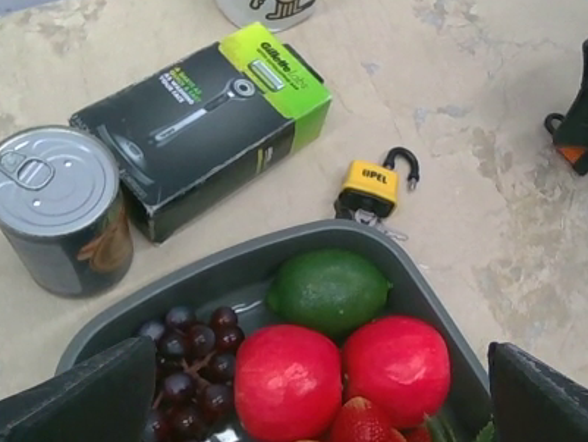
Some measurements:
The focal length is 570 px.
### Is the point at (x=459, y=66) or the point at (x=274, y=115) the nearer one?
point at (x=274, y=115)

### Compared with the point at (x=40, y=262), is the point at (x=552, y=194) farther from the camera? Write 1 for yes and 0 for no.
1

### Depth to the point at (x=38, y=436), please. Give it in mm. Leave out the unit.
93

### Is the point at (x=54, y=141) or is the point at (x=63, y=77) the farther one from the camera?
point at (x=63, y=77)

### Could you work out the distance between the point at (x=54, y=141) and the point at (x=459, y=66)? Give it in mm. Leave out the unit.
414

### what's the real distance the point at (x=274, y=115) to the point at (x=552, y=194)
Give it in mm. Leave out the unit.
286

